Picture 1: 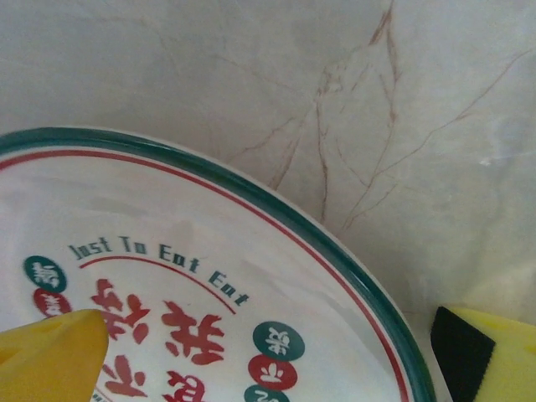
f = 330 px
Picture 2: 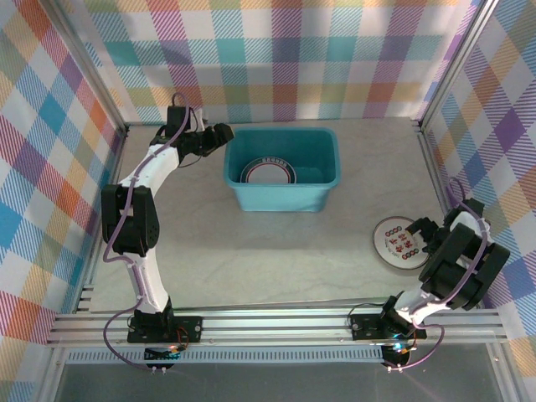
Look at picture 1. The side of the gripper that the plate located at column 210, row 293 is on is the left.
